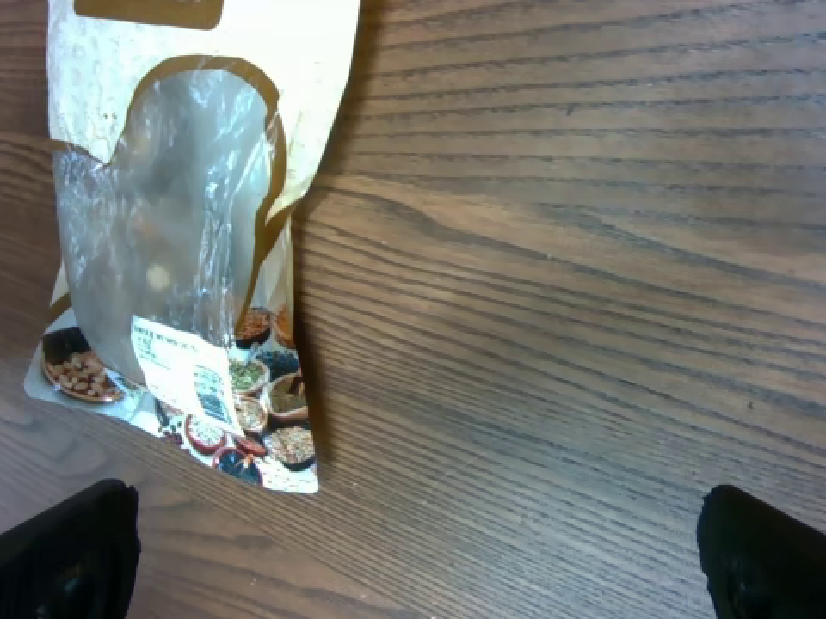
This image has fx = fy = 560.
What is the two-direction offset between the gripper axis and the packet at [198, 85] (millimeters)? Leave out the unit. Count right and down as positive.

-76, -62

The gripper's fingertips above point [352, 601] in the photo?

yes

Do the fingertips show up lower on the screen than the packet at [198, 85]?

yes

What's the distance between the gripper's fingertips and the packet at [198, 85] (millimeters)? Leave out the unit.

156

